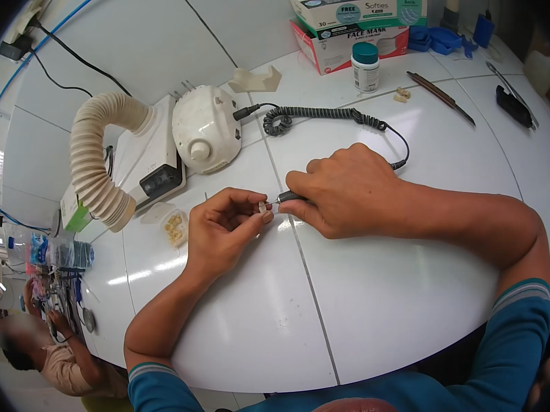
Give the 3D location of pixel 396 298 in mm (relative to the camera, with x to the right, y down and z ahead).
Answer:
(154, 116, 216)

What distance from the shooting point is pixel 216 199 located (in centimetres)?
24.9

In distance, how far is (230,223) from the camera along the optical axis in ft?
0.96

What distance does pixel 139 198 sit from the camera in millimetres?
330

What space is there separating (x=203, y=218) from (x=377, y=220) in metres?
0.19

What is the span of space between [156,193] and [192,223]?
0.482 ft

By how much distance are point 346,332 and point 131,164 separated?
46.5 cm

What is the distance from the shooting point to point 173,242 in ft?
1.09

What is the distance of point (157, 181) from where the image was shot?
0.32m

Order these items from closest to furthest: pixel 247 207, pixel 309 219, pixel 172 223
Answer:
1. pixel 309 219
2. pixel 247 207
3. pixel 172 223

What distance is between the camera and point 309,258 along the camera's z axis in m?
0.27

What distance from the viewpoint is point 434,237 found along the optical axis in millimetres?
172

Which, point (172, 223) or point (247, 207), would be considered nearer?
point (247, 207)

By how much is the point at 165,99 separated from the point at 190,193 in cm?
21.6

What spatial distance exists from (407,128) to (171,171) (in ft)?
2.92

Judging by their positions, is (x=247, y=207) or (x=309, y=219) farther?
(x=247, y=207)

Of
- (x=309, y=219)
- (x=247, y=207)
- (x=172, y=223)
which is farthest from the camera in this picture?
(x=172, y=223)

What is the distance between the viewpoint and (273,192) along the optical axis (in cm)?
30.6

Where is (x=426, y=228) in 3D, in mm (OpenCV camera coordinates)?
(153, 21, 172)

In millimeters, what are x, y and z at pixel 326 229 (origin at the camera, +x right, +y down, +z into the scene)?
(58, 26, 228)

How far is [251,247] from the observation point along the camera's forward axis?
0.29m

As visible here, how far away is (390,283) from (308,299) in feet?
0.36
